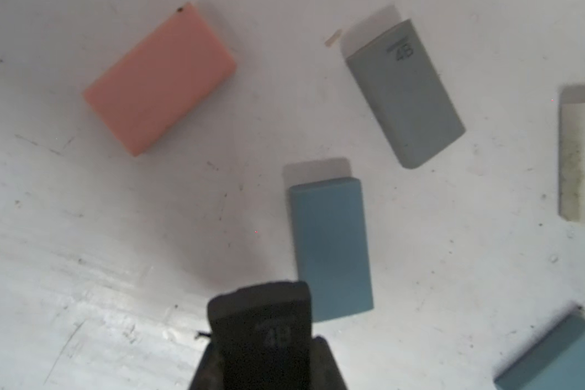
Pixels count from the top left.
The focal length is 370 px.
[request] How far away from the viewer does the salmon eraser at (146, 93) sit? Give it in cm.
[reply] 11.8 cm
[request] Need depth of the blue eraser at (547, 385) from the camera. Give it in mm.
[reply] 146 mm
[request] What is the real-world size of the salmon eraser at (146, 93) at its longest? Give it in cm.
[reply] 4.4 cm
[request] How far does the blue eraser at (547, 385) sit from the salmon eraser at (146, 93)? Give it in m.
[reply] 0.183 m
